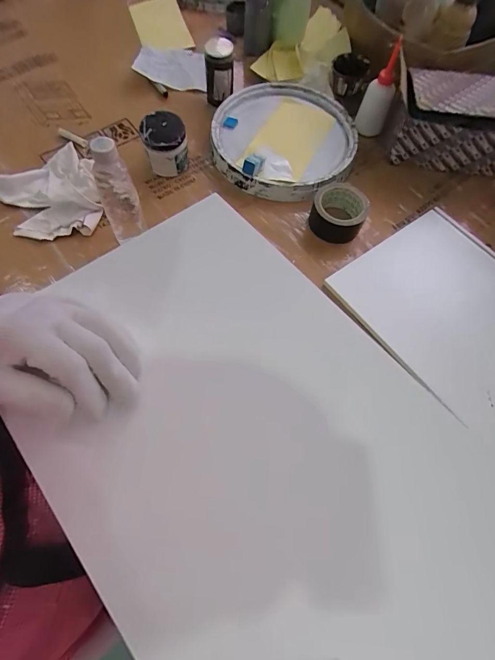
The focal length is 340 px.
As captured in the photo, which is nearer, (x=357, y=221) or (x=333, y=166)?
(x=357, y=221)

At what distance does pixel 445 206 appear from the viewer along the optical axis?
0.664 meters

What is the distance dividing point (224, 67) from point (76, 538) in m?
0.776

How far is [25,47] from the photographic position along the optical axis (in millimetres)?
799

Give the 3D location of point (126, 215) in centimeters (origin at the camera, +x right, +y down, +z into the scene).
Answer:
(-18.6, -17.5, 52.1)

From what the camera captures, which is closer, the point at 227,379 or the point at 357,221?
the point at 227,379

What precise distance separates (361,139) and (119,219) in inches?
19.98

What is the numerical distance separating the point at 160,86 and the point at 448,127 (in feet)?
1.950

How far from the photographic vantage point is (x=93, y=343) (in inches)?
10.49

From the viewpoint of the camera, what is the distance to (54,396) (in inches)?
9.74

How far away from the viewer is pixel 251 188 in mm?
639

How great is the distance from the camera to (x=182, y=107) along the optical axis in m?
0.785

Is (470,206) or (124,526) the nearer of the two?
(124,526)

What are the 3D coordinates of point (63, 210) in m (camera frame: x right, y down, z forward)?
(-0.324, -0.211, 0.601)

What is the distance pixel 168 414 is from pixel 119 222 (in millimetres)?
370

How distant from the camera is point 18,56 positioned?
2.605 feet

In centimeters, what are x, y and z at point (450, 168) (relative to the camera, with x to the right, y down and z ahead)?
(40.6, -32.4, 68.2)

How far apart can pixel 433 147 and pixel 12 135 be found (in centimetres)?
89.0

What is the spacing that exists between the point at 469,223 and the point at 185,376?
649mm

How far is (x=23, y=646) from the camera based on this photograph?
284 millimetres

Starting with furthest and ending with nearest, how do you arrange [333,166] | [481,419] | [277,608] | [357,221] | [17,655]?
1. [333,166]
2. [357,221]
3. [481,419]
4. [17,655]
5. [277,608]

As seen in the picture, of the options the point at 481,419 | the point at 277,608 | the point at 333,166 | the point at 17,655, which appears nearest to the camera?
the point at 277,608

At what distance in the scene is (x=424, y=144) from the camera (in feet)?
2.109
